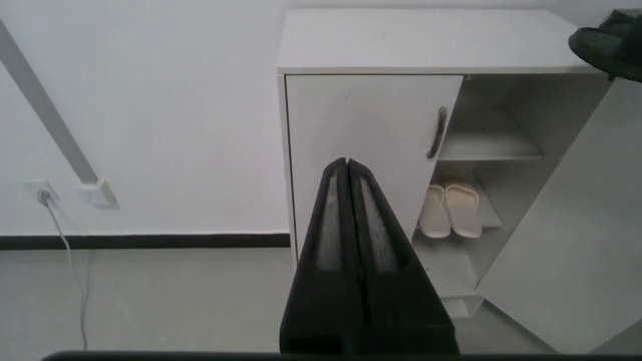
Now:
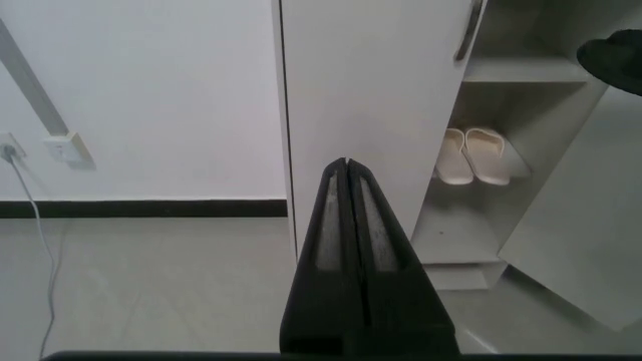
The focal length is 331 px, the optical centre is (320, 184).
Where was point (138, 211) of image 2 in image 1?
[156, 243]
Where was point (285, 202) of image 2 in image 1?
[288, 234]
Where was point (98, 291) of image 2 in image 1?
[124, 319]
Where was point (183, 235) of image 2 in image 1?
[196, 265]
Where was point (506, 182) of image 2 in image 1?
[478, 234]
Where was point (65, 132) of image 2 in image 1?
[95, 180]
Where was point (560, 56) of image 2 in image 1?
[522, 132]
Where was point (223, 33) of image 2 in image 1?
[236, 105]
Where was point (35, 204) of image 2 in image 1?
[65, 238]
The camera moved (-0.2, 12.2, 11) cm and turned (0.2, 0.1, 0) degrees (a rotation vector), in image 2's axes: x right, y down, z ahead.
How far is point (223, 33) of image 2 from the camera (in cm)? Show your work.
Match in image 1: (236, 105)
Lens distortion: small
With the camera's turn undone = (236, 105) rotated by (-0.2, -0.1, 0) degrees = (235, 106)
Disparity in y = 106 - 33 = 73 px
Pixels from centre = 106 - 184 = -78 px
Depth = (focal length · move down - pixels from centre · move ahead) / disparity = (331 · 12.2 - (-78) · 11) / 73 = (4038.2 - (-858)) / 73 = 4896.2 / 73 = 67.1 cm
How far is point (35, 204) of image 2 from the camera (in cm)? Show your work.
Match in image 1: (65, 238)
Lens distortion: small
With the camera's turn undone = (65, 238) rotated by (-0.2, -0.1, 0) degrees = (64, 239)
Disparity in y = 239 - 204 = 35 px
Pixels from centre = 239 - 184 = 55 px
Depth = (focal length · move down - pixels from centre · move ahead) / disparity = (331 · 12.2 - 55 · 11) / 35 = (4038.2 - 605) / 35 = 3433.2 / 35 = 98.1 cm
